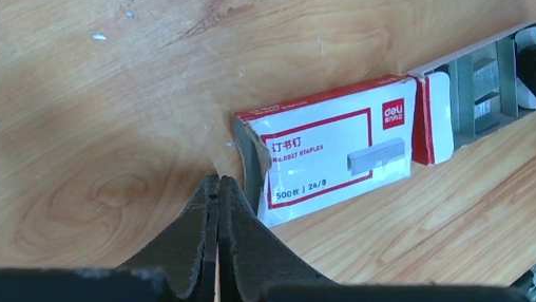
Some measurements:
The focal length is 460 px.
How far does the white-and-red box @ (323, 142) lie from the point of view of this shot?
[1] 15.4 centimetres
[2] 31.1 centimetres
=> 1
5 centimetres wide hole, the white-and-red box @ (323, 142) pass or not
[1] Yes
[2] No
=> 1
